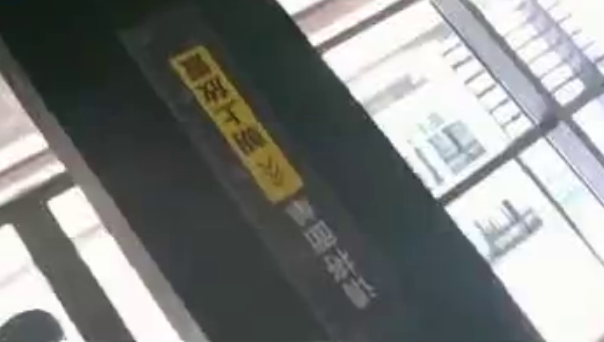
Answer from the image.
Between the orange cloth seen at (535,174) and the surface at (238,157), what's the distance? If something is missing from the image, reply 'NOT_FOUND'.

NOT_FOUND

Check whether the camera can see a black post.

Yes.

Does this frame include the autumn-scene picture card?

No.

depth of the surface at (157,222)

Around 0.352 metres.

